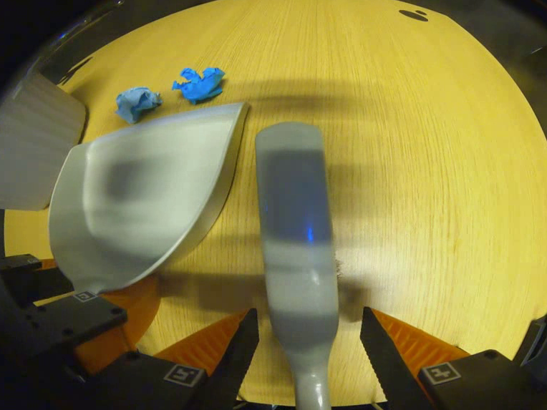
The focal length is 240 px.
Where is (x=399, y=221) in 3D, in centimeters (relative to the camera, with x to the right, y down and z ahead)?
(8.7, 1.1, 14.1)

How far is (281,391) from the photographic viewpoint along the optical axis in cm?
12.9

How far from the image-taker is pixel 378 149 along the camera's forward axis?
152 millimetres

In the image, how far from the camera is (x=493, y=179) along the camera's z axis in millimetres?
132

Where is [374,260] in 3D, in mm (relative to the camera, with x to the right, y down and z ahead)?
(68, 42, 139)

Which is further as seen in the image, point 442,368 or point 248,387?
point 248,387

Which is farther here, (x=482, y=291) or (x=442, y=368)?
(x=482, y=291)

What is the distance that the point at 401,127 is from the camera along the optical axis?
0.499 feet

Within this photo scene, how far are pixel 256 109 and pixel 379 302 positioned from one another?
19.1 centimetres

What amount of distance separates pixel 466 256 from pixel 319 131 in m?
0.154

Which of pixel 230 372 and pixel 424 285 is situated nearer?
pixel 230 372

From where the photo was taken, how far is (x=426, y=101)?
0.502 feet

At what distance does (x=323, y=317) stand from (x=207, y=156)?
0.479ft

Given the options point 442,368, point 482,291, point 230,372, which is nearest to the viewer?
point 442,368

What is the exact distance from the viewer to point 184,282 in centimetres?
15.6

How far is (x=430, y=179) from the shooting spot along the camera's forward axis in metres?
0.142

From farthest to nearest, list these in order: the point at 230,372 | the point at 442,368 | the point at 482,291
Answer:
the point at 482,291 > the point at 230,372 > the point at 442,368

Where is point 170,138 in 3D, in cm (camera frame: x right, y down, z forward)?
(-9.0, -6.6, 17.7)

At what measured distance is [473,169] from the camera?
137 mm

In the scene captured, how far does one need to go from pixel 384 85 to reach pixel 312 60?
7.2 centimetres

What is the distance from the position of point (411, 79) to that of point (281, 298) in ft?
0.773

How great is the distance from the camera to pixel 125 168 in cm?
18.0

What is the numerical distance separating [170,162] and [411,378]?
21.5cm
